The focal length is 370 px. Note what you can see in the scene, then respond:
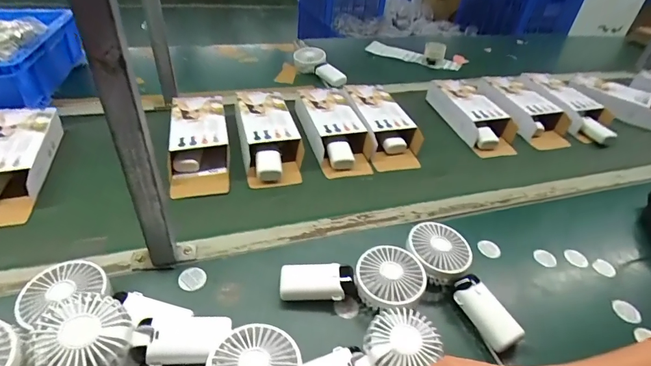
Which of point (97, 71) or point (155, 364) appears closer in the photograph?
point (97, 71)

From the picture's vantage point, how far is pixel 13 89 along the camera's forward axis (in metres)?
0.652

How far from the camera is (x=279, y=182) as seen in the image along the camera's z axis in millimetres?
648

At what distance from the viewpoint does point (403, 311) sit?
44.4cm

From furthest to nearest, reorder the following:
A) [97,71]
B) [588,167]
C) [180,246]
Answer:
[588,167] > [180,246] > [97,71]

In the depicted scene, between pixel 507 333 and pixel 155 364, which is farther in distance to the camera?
pixel 507 333

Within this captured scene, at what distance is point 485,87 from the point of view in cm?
94.2

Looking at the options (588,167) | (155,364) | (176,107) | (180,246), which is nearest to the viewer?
(155,364)

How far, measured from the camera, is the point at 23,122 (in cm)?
62.5

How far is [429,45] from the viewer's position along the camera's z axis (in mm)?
1155

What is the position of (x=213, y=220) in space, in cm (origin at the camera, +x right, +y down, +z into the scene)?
(-17.4, 5.9, 58.3)

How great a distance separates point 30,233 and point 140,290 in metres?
0.204

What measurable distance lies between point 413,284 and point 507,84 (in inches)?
27.47

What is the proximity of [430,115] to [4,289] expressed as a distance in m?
0.813

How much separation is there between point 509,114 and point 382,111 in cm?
28.3

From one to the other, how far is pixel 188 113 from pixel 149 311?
1.316ft

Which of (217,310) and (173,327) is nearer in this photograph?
(173,327)

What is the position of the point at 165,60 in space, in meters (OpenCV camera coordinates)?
(-0.314, -0.242, 0.734)

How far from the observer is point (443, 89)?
894 mm

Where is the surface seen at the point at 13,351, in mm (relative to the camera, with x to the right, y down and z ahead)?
(-273, 148, 328)

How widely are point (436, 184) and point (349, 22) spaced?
1937 millimetres

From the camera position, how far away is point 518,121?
0.816 m

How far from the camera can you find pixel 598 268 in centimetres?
56.5
